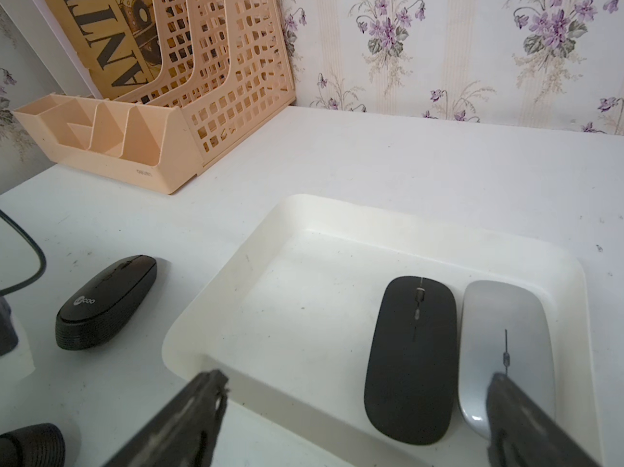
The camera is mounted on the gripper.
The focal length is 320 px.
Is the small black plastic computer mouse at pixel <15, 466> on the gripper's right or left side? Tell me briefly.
Confirmed: left.

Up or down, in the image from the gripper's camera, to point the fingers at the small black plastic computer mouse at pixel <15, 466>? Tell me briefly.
Needs to go down.

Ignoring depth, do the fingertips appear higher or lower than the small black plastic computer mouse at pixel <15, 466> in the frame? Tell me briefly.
In the frame, the fingertips appear higher than the small black plastic computer mouse at pixel <15, 466>.

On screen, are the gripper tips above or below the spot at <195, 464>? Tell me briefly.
In the frame, the gripper tips are above the spot at <195, 464>.

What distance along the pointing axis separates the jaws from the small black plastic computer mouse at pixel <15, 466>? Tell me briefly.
Around 4.6 centimeters to go.

